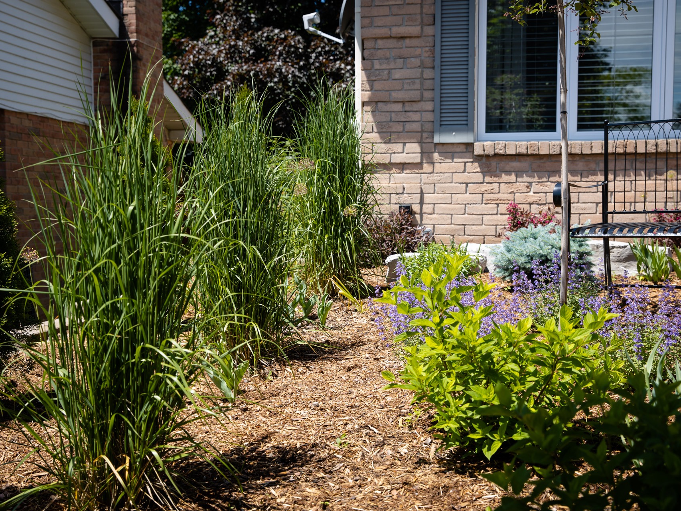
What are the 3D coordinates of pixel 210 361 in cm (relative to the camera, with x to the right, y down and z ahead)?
(-54, 44, 240)

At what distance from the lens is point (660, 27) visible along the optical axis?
227 inches

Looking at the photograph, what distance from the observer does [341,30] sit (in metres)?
7.94

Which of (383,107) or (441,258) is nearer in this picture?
(441,258)

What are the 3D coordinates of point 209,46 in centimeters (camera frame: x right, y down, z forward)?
(-334, -533, 1482)

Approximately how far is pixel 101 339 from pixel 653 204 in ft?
19.0

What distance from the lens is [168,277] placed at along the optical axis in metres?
1.72

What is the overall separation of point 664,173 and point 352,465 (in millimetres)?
5137

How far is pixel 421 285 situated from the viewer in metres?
3.51

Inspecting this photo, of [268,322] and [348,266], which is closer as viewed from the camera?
[268,322]

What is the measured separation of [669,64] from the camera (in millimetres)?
5818

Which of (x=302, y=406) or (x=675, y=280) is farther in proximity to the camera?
(x=675, y=280)

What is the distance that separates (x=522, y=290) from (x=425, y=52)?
3382 mm

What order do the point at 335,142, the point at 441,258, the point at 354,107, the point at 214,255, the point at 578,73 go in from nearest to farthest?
the point at 441,258, the point at 214,255, the point at 335,142, the point at 354,107, the point at 578,73

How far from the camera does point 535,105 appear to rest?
6.04 meters

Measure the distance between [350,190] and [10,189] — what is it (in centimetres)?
523

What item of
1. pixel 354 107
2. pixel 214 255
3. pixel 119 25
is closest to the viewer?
pixel 214 255

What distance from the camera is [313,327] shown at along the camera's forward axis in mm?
3696

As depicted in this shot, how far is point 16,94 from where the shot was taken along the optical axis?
7627 millimetres

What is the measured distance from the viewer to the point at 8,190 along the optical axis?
7.31 m

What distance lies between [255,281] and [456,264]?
1.24 m

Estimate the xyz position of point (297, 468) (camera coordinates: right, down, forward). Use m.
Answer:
(-0.15, 0.72, 1.96)

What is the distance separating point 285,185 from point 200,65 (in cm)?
1279
